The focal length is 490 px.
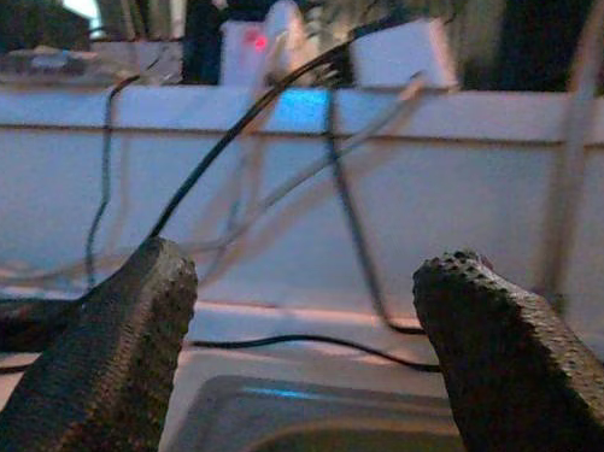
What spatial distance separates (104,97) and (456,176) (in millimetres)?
293

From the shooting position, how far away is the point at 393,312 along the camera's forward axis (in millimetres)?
418

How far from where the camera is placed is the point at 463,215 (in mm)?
390

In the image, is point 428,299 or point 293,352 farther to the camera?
point 293,352

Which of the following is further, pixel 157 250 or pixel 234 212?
pixel 234 212

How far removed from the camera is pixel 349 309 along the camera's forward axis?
1.406 ft

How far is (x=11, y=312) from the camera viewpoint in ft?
1.363

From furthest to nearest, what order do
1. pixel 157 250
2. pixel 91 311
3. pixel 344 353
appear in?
pixel 344 353 > pixel 157 250 > pixel 91 311

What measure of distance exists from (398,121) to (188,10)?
23.3 cm

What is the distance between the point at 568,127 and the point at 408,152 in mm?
109

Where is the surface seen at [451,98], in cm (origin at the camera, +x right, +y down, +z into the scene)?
(11.0, -9.4, 36.4)

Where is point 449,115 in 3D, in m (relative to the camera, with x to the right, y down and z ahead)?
(0.110, -0.083, 0.368)

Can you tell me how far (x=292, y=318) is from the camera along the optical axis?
0.432 m

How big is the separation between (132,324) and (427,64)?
327mm

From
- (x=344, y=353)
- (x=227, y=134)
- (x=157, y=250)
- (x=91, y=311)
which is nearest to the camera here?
(x=91, y=311)

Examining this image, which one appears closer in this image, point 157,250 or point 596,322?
point 157,250

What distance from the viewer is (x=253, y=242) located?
0.414 m

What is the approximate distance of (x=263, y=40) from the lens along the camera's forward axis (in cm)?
43.1

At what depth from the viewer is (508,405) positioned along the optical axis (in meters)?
0.072

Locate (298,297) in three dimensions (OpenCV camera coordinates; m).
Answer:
(-0.004, 0.063, 0.430)

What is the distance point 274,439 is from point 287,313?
122mm

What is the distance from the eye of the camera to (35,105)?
0.401 meters

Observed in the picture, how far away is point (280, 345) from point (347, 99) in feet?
0.718
